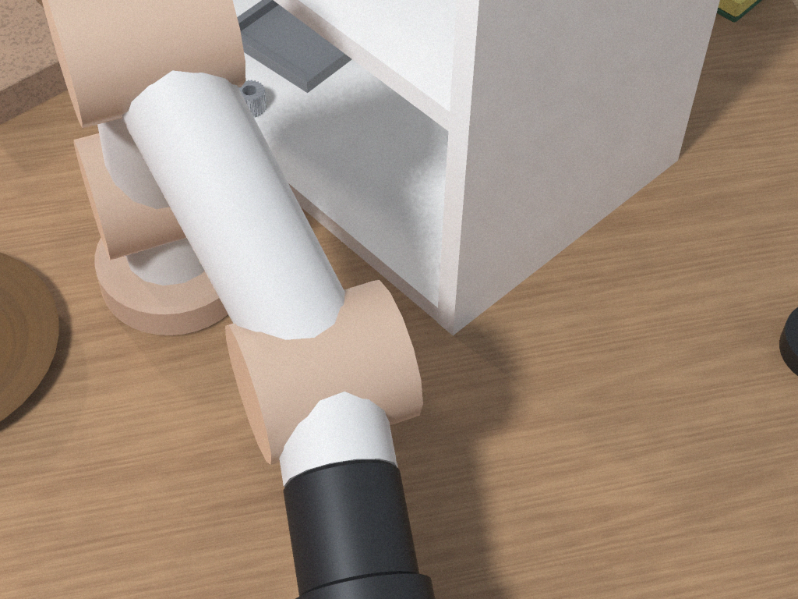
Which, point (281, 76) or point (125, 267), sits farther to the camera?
point (281, 76)

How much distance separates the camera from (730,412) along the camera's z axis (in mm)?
987

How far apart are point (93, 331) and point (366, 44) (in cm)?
32.2

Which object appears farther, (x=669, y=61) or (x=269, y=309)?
(x=669, y=61)

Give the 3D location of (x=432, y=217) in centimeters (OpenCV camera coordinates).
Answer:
(2.8, -6.7, 107.7)

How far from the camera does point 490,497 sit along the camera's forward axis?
3.084ft

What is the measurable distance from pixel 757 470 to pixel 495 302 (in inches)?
9.42

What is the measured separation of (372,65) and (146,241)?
208mm

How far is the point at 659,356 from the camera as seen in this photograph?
101.7cm

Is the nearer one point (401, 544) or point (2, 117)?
point (401, 544)

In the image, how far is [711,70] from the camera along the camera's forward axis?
121.5 centimetres

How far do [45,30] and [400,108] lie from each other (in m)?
0.329

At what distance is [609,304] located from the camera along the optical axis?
1048 millimetres

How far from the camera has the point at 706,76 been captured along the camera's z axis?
1.210m

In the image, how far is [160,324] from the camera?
1.008 metres

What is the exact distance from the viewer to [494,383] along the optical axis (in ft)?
3.281

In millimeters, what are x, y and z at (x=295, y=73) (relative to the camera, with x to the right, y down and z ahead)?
(-91, -199, 1160)
